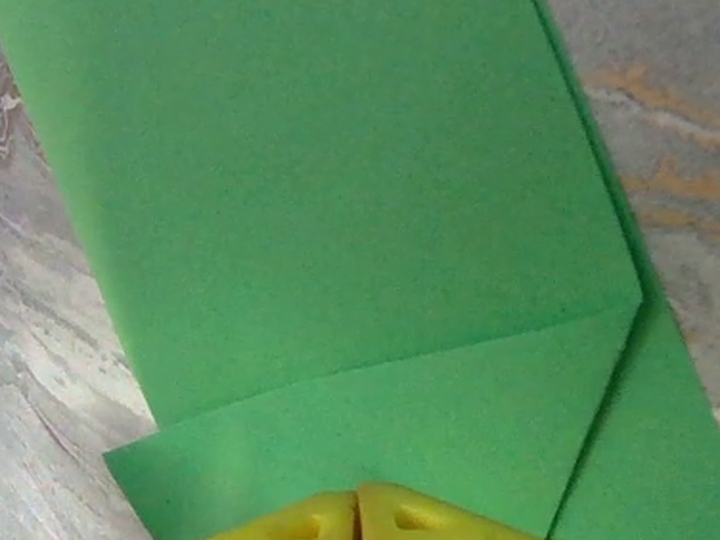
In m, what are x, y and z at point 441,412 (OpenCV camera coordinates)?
(0.009, 0.015, 0.081)

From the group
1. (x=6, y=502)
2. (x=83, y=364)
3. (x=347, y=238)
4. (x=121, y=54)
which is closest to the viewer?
(x=347, y=238)

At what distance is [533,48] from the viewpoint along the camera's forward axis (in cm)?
6.0

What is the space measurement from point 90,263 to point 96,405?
3.6 cm

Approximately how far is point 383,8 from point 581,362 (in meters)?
0.04

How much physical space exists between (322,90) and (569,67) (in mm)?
30

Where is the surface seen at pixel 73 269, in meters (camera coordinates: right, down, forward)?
(-0.057, 0.000, 0.149)

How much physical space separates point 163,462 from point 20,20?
0.09 m

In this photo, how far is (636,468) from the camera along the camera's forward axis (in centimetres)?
6.5

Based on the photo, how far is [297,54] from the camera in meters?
0.08

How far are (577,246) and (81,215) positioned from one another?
102 mm

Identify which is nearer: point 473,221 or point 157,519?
point 473,221

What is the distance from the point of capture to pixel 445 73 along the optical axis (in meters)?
0.07

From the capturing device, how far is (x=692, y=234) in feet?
0.18

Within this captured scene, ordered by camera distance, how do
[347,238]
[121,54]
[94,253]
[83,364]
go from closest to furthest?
[347,238]
[121,54]
[94,253]
[83,364]

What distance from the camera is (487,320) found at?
0.07 metres

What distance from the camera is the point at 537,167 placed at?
0.208 ft

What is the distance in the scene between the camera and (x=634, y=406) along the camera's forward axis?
0.06m

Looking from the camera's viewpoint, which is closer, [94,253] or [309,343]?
[309,343]

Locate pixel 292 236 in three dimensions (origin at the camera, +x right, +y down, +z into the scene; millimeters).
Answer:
(-8, -4, 92)

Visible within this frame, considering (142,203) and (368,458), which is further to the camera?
(142,203)

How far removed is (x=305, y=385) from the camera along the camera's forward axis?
3.86 inches

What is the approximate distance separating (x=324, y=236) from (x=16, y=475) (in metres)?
0.19
